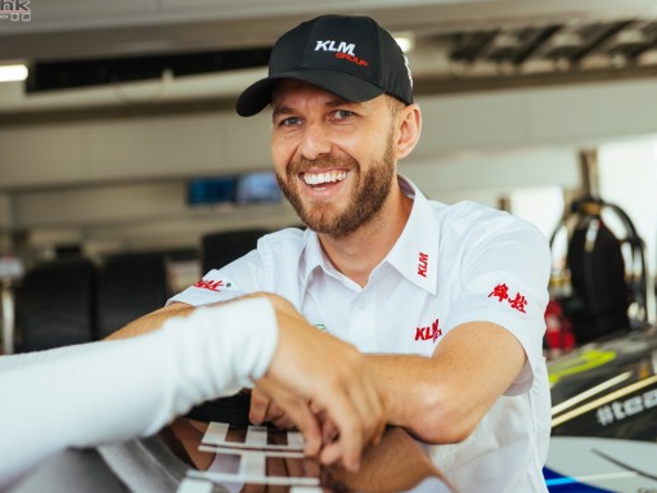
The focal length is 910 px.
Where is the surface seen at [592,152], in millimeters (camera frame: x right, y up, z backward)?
(3943, 1404, -13596)

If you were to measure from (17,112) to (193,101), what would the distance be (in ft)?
6.22

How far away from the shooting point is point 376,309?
1566 millimetres

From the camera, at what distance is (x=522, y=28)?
8735mm

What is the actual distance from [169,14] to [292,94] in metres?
4.24

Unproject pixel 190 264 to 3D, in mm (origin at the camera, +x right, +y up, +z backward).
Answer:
(-1703, -223, -11195)

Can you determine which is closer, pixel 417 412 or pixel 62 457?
pixel 62 457

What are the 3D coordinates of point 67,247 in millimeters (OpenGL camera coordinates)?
(-4259, -21, -14743)

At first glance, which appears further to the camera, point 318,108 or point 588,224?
point 588,224

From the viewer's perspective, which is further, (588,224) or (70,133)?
(70,133)

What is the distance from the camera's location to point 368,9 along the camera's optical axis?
18.1ft

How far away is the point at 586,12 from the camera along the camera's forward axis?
580 centimetres

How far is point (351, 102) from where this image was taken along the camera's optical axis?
4.99 feet

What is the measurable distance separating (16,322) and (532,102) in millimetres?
5856

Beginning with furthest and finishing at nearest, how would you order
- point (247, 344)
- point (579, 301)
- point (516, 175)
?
point (516, 175)
point (579, 301)
point (247, 344)

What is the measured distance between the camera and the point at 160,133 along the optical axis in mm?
9620

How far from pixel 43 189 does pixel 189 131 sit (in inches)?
104

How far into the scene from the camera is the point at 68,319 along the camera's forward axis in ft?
13.9

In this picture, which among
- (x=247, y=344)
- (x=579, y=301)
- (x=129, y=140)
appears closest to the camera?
(x=247, y=344)

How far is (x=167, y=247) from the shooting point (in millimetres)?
16848

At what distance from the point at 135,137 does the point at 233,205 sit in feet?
10.2

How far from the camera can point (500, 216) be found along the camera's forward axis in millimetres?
1553

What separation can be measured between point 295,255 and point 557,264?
42.0ft
